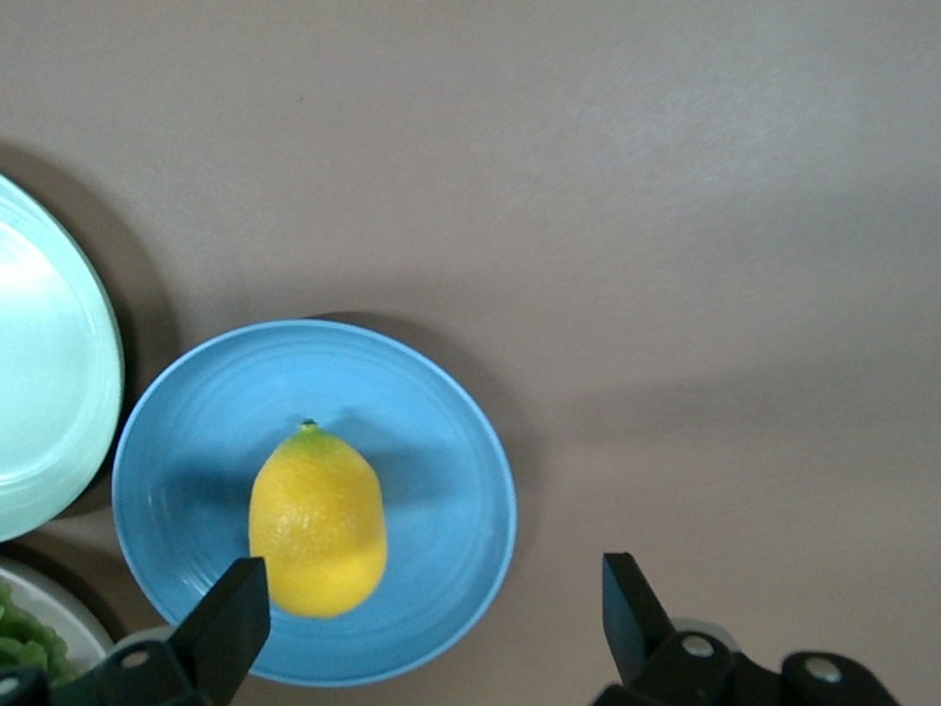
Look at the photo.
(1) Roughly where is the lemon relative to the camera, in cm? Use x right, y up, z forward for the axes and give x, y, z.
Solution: (-6.7, -6.5, 24.0)
